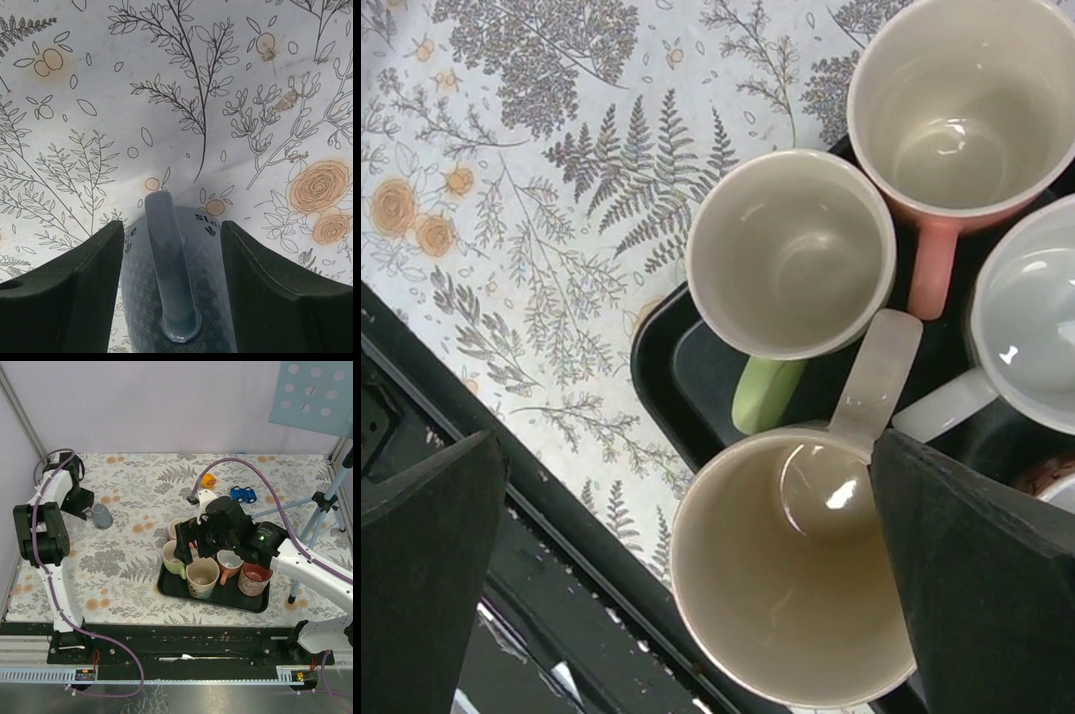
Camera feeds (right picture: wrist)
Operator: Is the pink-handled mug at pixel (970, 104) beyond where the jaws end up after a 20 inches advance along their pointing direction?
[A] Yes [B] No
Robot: [B]
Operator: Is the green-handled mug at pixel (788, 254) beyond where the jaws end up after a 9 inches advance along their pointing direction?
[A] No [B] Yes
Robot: [A]
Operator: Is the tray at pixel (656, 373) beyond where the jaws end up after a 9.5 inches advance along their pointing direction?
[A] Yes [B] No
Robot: [B]
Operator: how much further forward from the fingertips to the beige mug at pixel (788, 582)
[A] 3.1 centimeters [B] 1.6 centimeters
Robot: [B]
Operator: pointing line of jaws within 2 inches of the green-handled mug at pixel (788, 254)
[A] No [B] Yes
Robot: [A]
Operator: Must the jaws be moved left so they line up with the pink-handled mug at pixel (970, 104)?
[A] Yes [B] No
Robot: [B]
